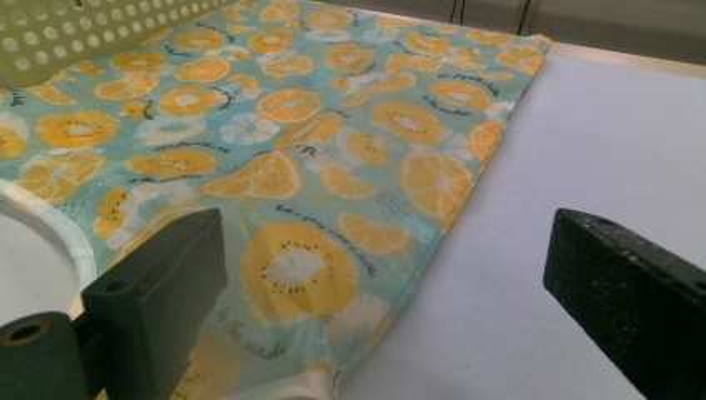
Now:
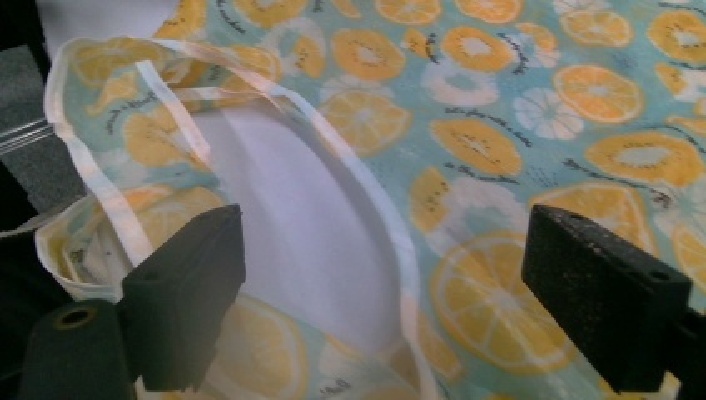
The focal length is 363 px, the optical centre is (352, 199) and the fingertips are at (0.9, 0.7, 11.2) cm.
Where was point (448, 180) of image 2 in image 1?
[127, 190]
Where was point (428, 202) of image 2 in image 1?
[112, 214]
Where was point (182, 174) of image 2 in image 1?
out of view
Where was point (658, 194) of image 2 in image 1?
[303, 147]
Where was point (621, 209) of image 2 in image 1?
[269, 162]
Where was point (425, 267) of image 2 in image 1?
[102, 263]
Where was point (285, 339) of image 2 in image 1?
out of view
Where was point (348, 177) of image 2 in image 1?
[40, 223]
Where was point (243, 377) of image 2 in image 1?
out of view
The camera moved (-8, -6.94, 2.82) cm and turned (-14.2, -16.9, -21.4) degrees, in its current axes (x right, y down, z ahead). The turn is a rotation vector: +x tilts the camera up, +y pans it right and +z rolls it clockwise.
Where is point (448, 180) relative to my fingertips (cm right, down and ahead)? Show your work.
Match in image 1: (127, 190)
Lens distortion: small
Corrected for the turn = (127, 190) rotated by (14.2, 16.9, 21.4) degrees = (278, 47)
Parallax in x = 278 − 448 = -170 px
Pixels from centre = 278 − 352 = -74 px
Depth = (focal length × move right − pixels from centre × move ahead) ÷ parallax = (363 × (-8) − (-74) × 2.82) ÷ (-170) = (-2904 − (-208.68)) ÷ (-170) = -2695.32 ÷ (-170) = 15.9 cm
Right of the camera = (x − centre x) × depth ÷ focal length = (448 − 352) × 15.9 ÷ 363 = 4.2 cm
Down from the camera = (y − centre y) × depth ÷ focal length = (180 − 199) × 15.9 ÷ 363 = -0.8 cm
Offset = (right, down, depth) − fingertips = (4.2, -0.8, 15.9) − (0.9, 0.7, 11.2) = (3.3, -1.5, 4.7) cm
Between the fingers? no
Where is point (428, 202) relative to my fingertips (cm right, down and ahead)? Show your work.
Match in image 1: (112, 214)
Lens distortion: small
Corrected for the turn = (112, 214) rotated by (14.2, 16.9, 21.4) degrees = (261, 65)
Parallax in x = 261 − 428 = -167 px
Pixels from centre = 261 − 352 = -91 px
Depth = (focal length × move right − pixels from centre × move ahead) ÷ parallax = (363 × (-8) − (-91) × 2.82) ÷ (-167) = (-2904 − (-256.62)) ÷ (-167) = -2647.38 ÷ (-167) = 15.9 cm
Right of the camera = (x − centre x) × depth ÷ focal length = (428 − 352) × 15.9 ÷ 363 = 3.3 cm
Down from the camera = (y − centre y) × depth ÷ focal length = (202 − 199) × 15.9 ÷ 363 = 0.1 cm
Offset = (right, down, depth) − fingertips = (3.3, 0.1, 15.9) − (0.9, 0.7, 11.2) = (2.4, -0.6, 4.7) cm
Between the fingers? no
